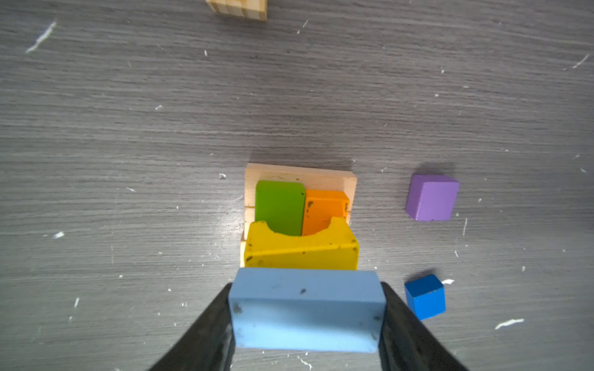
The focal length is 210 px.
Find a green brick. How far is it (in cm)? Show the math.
Pixel: (279, 196)
Edge pixels: (255, 206), (303, 209)
Size in the image = √((303 - 255)² + (209 - 206)²) = 48 px
Real size ≈ 2.9 cm
Depth = focal length × real size / size in the image = 210 × 2.9 / 48 = 12.7 cm
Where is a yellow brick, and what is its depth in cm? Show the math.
Pixel: (324, 250)
Edge pixels: (246, 241), (358, 243)
Size in the image = √((358 - 246)² + (243 - 241)²) = 112 px
Real size ≈ 5.8 cm
Depth = focal length × real size / size in the image = 210 × 5.8 / 112 = 10.9 cm
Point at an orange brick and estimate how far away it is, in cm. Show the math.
Pixel: (326, 204)
Edge pixels: (304, 211), (347, 215)
Size in the image = √((347 - 304)² + (215 - 211)²) = 43 px
Real size ≈ 2.7 cm
Depth = focal length × real size / size in the image = 210 × 2.7 / 43 = 13.2 cm
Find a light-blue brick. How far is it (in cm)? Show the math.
Pixel: (295, 309)
Edge pixels: (230, 307), (384, 312)
Size in the image = √((384 - 230)² + (312 - 307)²) = 154 px
Real size ≈ 5.6 cm
Depth = focal length × real size / size in the image = 210 × 5.6 / 154 = 7.6 cm
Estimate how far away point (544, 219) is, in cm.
19.2
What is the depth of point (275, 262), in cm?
10.3
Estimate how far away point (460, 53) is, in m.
0.14
